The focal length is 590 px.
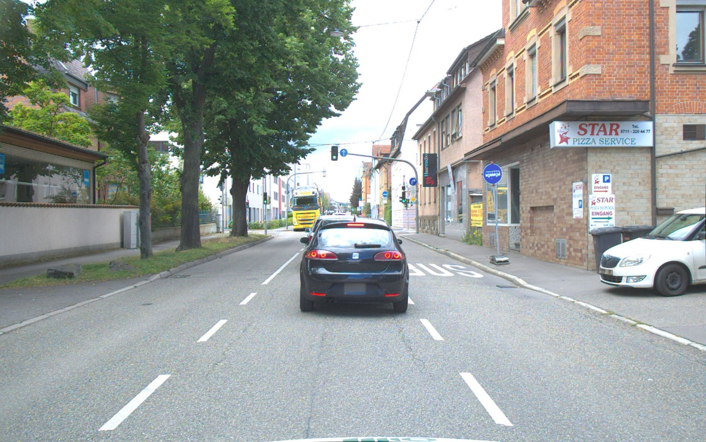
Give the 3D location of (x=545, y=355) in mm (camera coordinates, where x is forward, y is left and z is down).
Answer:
(6719, -2109, 1485)

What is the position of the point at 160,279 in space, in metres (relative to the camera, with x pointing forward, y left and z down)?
(15.31, 5.11, 1.53)

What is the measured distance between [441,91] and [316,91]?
13.7 metres

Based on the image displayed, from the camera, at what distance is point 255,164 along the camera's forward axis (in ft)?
104

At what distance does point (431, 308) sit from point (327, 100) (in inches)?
932

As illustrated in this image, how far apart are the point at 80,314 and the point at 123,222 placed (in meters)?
17.2

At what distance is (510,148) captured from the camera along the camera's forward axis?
71.8ft

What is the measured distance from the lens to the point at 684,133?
15057 mm

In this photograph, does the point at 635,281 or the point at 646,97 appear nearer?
the point at 635,281

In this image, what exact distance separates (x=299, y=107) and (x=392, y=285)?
2809cm

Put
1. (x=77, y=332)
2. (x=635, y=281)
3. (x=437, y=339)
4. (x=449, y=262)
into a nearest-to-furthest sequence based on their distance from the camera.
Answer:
(x=437, y=339)
(x=77, y=332)
(x=635, y=281)
(x=449, y=262)

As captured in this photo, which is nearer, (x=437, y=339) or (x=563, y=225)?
(x=437, y=339)

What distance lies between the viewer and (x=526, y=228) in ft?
65.9

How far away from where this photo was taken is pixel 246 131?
31715 mm

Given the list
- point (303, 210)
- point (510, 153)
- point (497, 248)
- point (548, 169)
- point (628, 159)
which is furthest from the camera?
point (303, 210)

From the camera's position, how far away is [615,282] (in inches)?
445

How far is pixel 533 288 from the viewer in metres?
13.2

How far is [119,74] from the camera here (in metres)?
17.5

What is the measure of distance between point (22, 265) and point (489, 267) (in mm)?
14066

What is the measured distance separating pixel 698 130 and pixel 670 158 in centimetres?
102

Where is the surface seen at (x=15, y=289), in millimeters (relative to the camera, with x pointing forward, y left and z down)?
(12890, 7443, 1494)

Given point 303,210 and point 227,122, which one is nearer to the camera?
point 227,122

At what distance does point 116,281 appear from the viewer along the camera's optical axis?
14.6 meters
